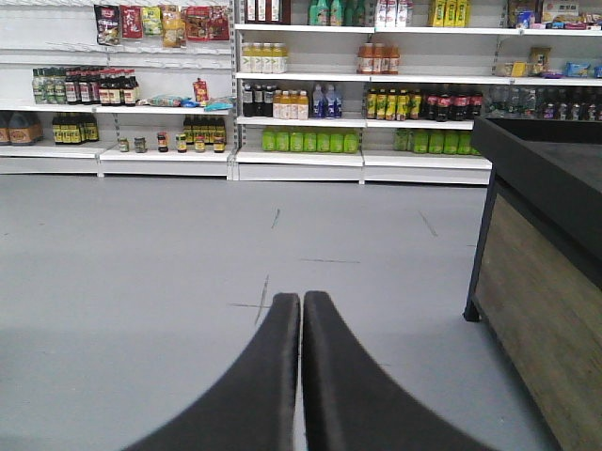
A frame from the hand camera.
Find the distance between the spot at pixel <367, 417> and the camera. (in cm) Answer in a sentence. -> The estimated depth of the spot at pixel <367, 417> from the camera is 6.6 centimetres.
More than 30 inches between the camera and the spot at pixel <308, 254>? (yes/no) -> yes
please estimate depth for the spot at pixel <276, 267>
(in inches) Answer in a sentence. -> The distance between the lens and the spot at pixel <276, 267> is 81.3 inches.
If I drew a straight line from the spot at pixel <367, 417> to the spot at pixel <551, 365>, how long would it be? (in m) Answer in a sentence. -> Going straight from the spot at pixel <367, 417> to the spot at pixel <551, 365> covers 1.265 metres.
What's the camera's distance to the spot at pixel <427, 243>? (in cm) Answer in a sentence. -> The z-distance from the camera to the spot at pixel <427, 243> is 231.4 centimetres.
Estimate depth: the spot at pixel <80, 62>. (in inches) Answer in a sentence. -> In camera coordinates, the spot at pixel <80, 62> has a depth of 130.2 inches.
